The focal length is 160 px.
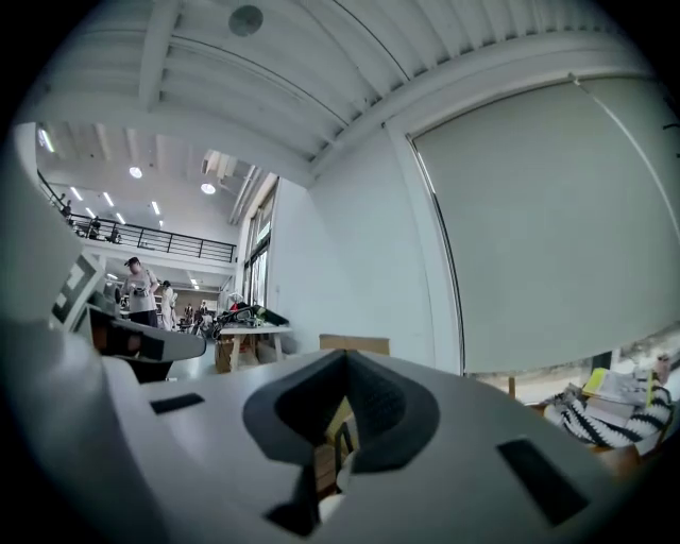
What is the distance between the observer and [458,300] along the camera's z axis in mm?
817

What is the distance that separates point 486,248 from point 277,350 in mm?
1699

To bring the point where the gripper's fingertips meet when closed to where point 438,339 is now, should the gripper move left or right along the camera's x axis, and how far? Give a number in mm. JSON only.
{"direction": "right", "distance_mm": 483}

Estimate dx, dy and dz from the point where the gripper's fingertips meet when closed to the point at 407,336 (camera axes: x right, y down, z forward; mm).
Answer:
(361, 314, 723)

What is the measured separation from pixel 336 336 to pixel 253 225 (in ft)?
19.95

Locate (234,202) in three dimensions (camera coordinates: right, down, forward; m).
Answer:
(-4.829, -3.011, 5.916)

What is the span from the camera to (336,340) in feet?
3.73

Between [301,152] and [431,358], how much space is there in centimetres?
230.1

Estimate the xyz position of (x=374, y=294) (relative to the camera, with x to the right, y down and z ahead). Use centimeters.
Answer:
(19.8, 15.7, 103.3)

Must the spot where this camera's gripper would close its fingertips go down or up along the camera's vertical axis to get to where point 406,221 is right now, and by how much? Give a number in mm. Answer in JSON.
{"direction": "up", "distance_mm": 361}

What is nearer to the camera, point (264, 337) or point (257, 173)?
point (264, 337)

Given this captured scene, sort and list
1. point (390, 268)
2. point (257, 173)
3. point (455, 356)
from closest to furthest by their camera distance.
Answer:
point (455, 356)
point (390, 268)
point (257, 173)

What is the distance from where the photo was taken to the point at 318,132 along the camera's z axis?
4.394ft

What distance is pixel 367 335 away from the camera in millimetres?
1019

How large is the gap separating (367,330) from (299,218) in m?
1.62

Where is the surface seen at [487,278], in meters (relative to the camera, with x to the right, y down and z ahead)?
(0.801, 0.045, 0.725)

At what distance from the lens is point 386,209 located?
1056 mm

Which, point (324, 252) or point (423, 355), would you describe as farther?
point (324, 252)

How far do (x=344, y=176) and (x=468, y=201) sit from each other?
109.9cm

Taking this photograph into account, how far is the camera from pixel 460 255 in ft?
2.78

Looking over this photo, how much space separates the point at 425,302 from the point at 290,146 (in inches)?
80.51

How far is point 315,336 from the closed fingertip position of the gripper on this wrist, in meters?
1.44

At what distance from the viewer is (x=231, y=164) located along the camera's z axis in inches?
152.89

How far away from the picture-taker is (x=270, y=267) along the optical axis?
2.49 meters

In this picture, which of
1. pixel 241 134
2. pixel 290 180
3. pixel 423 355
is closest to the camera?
pixel 423 355

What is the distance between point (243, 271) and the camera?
5502 millimetres

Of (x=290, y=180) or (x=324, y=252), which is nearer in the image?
(x=324, y=252)
